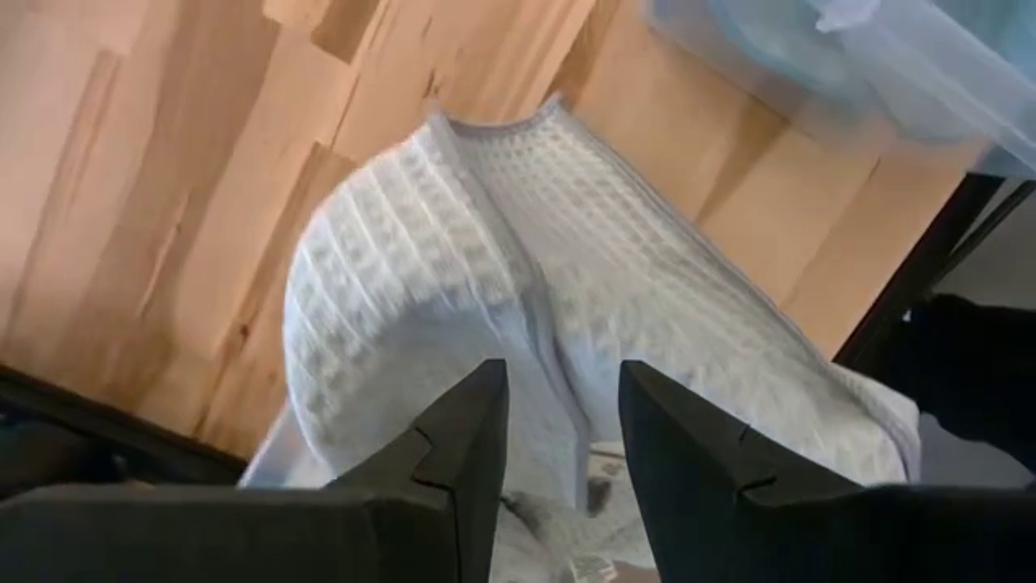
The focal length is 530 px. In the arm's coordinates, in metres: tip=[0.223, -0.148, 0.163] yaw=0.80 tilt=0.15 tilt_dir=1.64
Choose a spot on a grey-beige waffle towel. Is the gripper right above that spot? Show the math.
Grey-beige waffle towel: at (484, 258)
Going straight down, the gripper lands at: (509, 252)
Error right in the picture ≈ -0.016 m
Error up in the picture ≈ 0.022 m
Picture right, in the arm's axes = (cos(yaw), sin(yaw)) = (cos(0.80), sin(0.80)) = (0.697, 0.717)
Picture up, in the arm's axes = (-sin(yaw), cos(yaw)) = (-0.717, 0.697)
Move = error right × picture right + error up × picture up = -0.016 × (0.697, 0.717) + 0.022 × (-0.717, 0.697) = (-0.027, 0.004) m
Target = tip + move = (0.223, -0.148) + (-0.027, 0.004) = (0.196, -0.144) m
Distance to move = √((-0.027)² + 0.004²) = 0.027 m
Lined up (within 0.02 m)? 0.027 ≥ 0.02, so no
